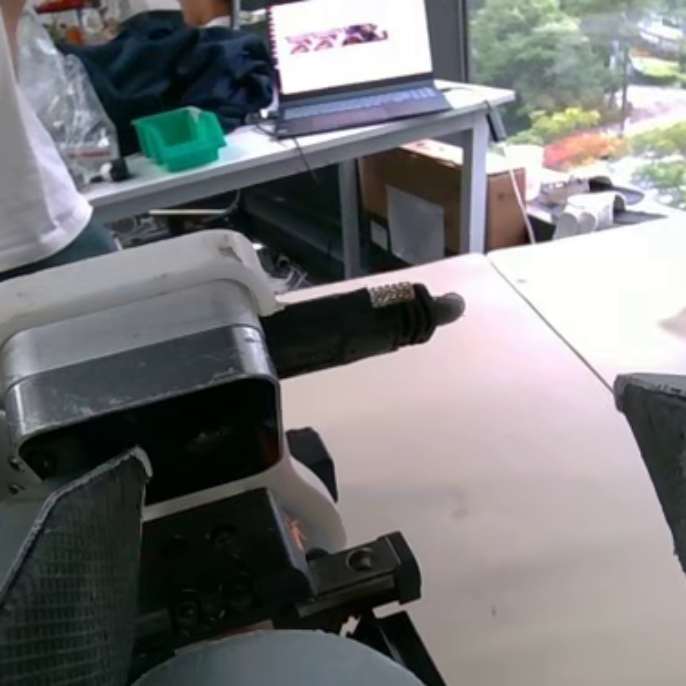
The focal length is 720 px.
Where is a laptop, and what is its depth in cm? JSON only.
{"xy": [353, 59], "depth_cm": 135.6}
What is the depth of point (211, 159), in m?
1.19
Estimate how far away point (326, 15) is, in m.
1.34
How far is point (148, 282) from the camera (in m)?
0.12
